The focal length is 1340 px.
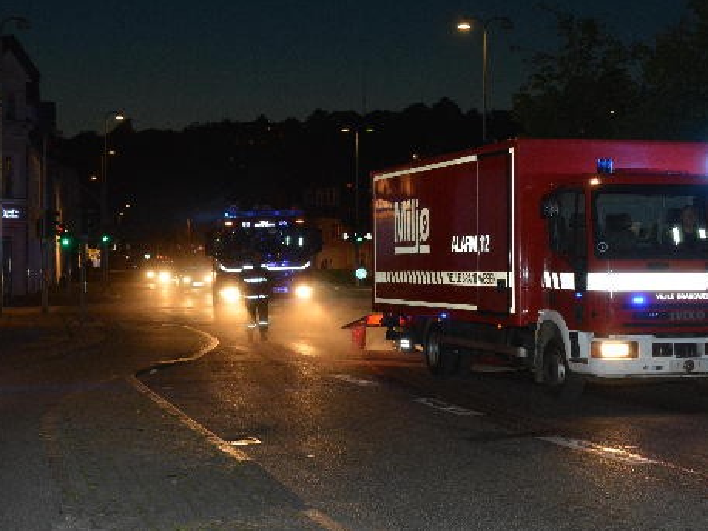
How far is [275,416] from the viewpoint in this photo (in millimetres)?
14462

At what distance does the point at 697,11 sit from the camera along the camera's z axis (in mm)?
27677

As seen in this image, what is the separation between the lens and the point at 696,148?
16113 millimetres

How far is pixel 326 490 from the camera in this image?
970 cm

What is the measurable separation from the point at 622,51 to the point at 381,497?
40.6 m

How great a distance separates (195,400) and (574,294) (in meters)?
4.69

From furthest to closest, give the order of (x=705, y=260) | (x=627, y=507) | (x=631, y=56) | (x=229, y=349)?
(x=631, y=56) → (x=229, y=349) → (x=705, y=260) → (x=627, y=507)

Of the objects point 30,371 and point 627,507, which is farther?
point 30,371

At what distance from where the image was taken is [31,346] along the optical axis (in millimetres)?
27760

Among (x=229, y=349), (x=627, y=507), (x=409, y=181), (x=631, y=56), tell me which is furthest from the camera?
(x=631, y=56)

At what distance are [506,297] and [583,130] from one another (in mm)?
32148

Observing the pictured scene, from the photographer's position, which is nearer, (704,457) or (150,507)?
(150,507)

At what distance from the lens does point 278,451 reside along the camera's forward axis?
38.6 ft

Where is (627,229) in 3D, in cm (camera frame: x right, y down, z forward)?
(304, -40, 1485)

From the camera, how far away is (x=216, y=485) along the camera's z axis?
31.9 feet

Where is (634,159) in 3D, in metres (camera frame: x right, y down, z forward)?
(3.33, -1.25, 15.82)

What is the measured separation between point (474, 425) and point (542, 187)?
3565 mm

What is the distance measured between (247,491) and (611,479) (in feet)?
8.95

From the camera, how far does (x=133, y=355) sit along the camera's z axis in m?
24.5

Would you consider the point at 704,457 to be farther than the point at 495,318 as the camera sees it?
No

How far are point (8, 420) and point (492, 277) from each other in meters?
6.01

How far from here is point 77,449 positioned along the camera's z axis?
11751 mm

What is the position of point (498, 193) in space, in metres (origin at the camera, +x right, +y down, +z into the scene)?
(1.76, -0.87, 16.24)
